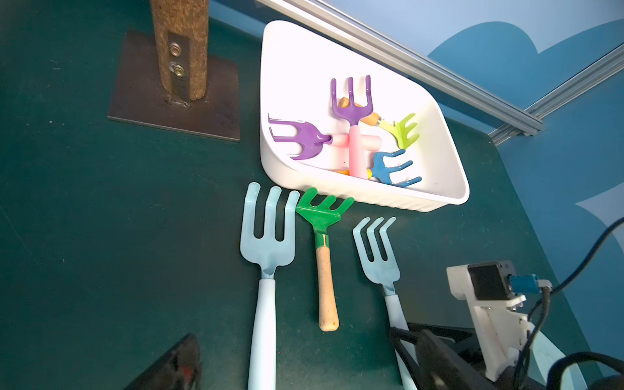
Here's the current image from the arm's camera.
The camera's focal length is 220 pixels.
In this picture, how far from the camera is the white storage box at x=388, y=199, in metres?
0.325 m or so.

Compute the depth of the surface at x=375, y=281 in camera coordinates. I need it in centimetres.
Somewhere near 29.5 cm.

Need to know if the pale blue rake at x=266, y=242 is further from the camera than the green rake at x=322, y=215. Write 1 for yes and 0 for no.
0

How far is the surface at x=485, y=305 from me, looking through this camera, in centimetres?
The camera is 18.6 cm from the surface at x=485, y=305.

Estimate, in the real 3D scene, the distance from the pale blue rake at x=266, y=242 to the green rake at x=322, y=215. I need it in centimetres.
My estimate is 8.5 cm.

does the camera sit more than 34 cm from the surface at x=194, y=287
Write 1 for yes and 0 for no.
0

